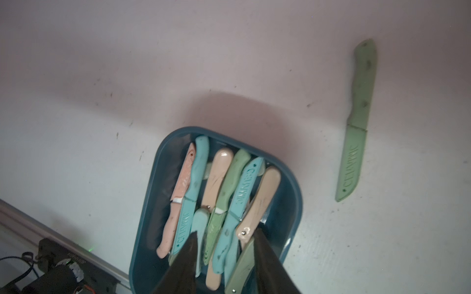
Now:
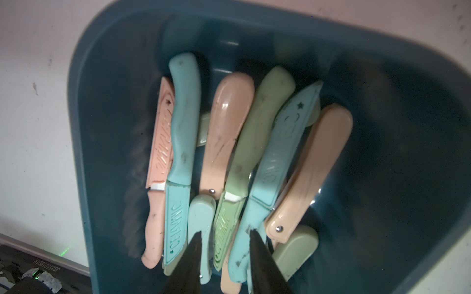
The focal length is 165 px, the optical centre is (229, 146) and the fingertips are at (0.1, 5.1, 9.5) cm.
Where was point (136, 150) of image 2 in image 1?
[170, 177]
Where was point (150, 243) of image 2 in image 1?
[165, 238]
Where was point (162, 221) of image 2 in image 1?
[176, 222]
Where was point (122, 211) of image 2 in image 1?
[151, 214]
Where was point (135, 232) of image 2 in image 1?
[157, 229]
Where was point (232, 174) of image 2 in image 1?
[220, 197]
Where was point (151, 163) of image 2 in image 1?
[176, 185]
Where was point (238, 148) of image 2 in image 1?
[224, 183]
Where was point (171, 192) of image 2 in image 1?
[185, 204]
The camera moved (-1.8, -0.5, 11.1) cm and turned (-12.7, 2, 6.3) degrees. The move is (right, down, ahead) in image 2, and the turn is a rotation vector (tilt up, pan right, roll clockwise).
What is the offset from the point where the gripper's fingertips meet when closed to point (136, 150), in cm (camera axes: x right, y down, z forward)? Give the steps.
Same point in image 1: (170, 177)
Lens distortion: small
Without the rotation = (170, 177) rotated by (12.7, -2, -6.3) degrees = (166, 147)
Shift in x = 166 - 136 = 30 px
Pixels from centre = 166 - 229 = -63 px
Depth = (focal length × move right - pixels from centre × move ahead) / shift = (165 × (-1.8) - (-63) × 11.1) / 30 = (-297 - (-699.3)) / 30 = 402.3 / 30 = 13.4 cm
Right of the camera = (x - centre x) × depth / focal length = (136 - 229) × 13.4 / 165 = -7.6 cm
Down from the camera = (y - centre y) × depth / focal length = (150 - 146) × 13.4 / 165 = 0.3 cm
From the fingertips = (right, down, depth) - fingertips = (-7.6, 0.3, 13.4) - (0.1, 5.1, 9.5) = (-7.7, -4.8, 3.9) cm
Would the fingertips close on that exact spot? no
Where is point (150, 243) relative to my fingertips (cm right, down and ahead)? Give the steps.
Same point in image 1: (165, 238)
Lens distortion: small, but non-square pixels can throw off triangulation
Depth by eye ≈ 15.8 cm
Right of the camera ≈ -7.5 cm
Down from the camera ≈ 8.6 cm
From the fingertips = (right, down, depth) - fingertips = (-7.5, 8.6, 15.8) - (0.1, 5.1, 9.5) = (-7.6, 3.5, 6.3) cm
Would the fingertips close on that exact spot? no
